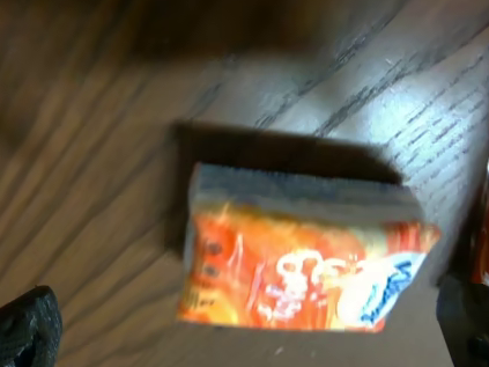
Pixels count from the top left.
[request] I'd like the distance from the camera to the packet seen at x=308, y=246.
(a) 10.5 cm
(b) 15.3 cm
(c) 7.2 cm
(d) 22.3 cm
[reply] a
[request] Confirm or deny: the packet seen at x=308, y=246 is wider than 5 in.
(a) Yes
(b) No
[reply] b
